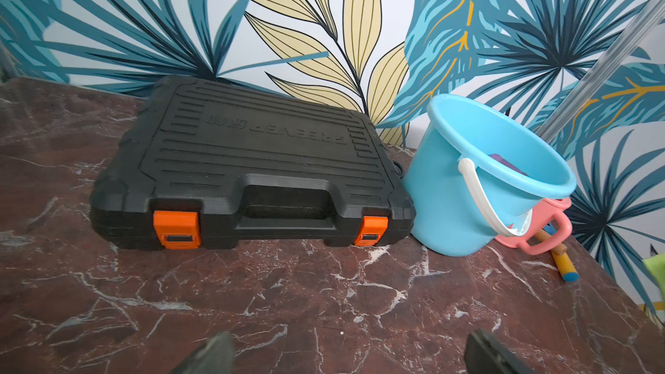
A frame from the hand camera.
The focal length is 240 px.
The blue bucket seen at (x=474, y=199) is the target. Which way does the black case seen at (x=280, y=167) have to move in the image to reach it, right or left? right
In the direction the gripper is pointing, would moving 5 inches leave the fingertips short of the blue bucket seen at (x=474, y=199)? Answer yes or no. yes
